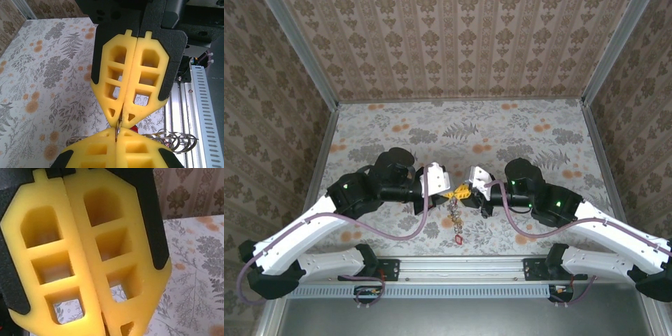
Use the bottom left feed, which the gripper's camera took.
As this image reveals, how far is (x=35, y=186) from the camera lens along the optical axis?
7.5cm

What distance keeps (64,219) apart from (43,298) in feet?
0.076

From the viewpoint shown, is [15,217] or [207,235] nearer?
[15,217]

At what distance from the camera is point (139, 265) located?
8.3cm

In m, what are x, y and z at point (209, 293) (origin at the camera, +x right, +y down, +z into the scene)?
(0.190, 0.081, 0.525)

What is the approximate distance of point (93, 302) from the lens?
80mm

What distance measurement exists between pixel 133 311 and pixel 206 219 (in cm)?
69.9

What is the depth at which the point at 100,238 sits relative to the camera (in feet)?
0.269

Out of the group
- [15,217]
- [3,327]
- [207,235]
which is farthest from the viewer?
[207,235]

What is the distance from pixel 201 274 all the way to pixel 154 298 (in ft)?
1.681

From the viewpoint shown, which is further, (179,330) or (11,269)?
(179,330)

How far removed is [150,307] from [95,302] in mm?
18

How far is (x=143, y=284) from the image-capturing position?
8.4 cm

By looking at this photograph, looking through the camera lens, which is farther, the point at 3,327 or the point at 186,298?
the point at 186,298

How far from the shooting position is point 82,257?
0.258ft

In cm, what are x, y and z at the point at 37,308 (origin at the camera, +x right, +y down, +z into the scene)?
(-2.2, 1.6, 7.7)

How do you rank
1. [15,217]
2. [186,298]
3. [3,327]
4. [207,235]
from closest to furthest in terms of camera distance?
1. [15,217]
2. [3,327]
3. [186,298]
4. [207,235]

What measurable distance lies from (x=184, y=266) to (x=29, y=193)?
21.31 inches

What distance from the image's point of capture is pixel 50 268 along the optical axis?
85mm

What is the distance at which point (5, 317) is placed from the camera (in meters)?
0.432

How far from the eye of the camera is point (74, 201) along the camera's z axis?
3.07 inches

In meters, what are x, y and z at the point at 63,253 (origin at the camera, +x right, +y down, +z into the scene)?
(-0.014, 0.001, 0.078)

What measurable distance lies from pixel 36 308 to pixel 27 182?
3.5 cm
